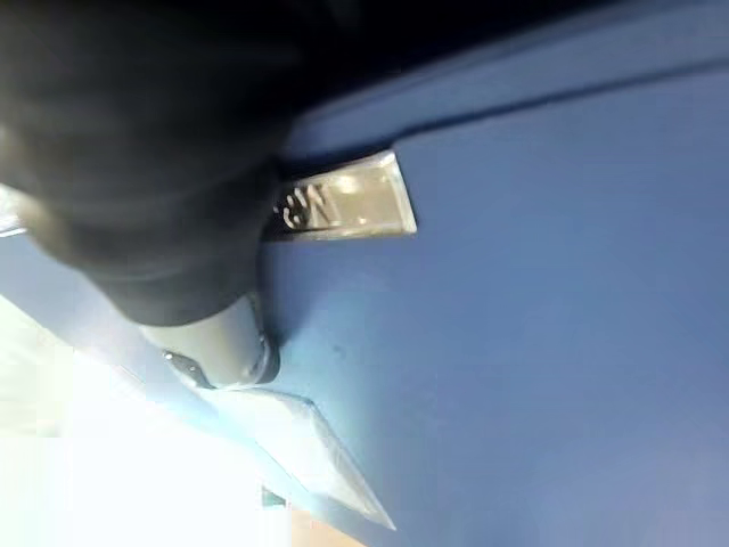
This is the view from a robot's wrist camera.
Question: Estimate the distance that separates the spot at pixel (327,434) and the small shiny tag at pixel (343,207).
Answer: 9.6 centimeters

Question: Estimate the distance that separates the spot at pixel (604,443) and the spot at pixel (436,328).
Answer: 4.2 centimeters

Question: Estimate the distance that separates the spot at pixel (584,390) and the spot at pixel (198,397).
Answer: 16.4 centimeters

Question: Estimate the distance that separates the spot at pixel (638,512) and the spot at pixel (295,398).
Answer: 9.8 centimeters

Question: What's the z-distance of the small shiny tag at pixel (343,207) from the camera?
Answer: 6.2 centimeters

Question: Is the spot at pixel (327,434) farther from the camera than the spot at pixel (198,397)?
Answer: No

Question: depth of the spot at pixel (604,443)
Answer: 7.1 centimeters

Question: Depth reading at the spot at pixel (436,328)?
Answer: 7.1 centimeters

